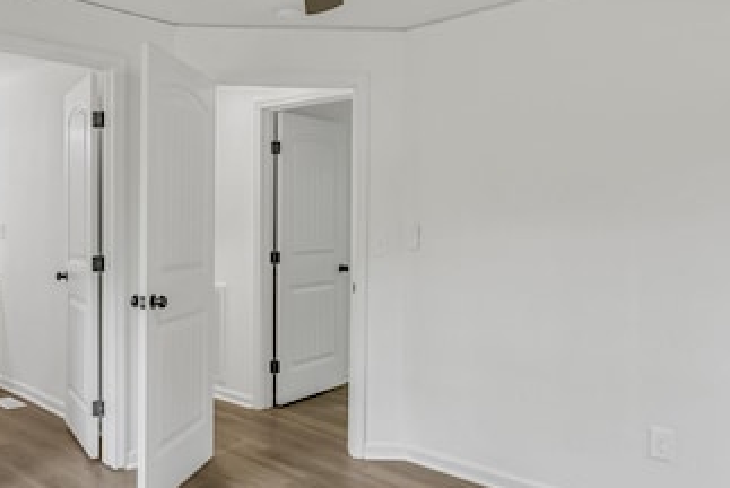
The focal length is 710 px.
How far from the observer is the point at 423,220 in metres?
3.76

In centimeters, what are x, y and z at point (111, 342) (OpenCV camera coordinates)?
(-129, 50, 350)

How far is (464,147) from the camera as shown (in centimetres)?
360

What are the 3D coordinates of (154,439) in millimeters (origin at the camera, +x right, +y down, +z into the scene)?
(-905, 834, 2981)

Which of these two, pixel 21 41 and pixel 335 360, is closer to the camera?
pixel 21 41

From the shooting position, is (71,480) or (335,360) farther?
(335,360)

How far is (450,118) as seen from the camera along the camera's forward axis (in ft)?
11.9

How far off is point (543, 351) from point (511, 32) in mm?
1485

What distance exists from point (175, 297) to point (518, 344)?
1.61m

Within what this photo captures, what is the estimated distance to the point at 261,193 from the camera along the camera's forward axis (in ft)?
15.1

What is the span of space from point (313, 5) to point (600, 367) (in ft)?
6.43

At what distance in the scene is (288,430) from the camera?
14.0 ft

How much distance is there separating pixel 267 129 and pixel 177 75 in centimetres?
148

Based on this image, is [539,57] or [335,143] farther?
[335,143]

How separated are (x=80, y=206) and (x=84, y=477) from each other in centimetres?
139

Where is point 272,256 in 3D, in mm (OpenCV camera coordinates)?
(-628, 80, 4680)

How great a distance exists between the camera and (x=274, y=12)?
3.46m

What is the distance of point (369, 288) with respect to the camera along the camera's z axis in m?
3.83

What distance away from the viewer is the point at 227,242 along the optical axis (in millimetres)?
4813

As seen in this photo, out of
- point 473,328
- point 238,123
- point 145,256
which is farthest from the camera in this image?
point 238,123

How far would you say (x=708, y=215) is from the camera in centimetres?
290

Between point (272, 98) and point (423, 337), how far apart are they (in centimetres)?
184

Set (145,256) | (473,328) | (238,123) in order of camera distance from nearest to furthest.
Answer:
(145,256)
(473,328)
(238,123)
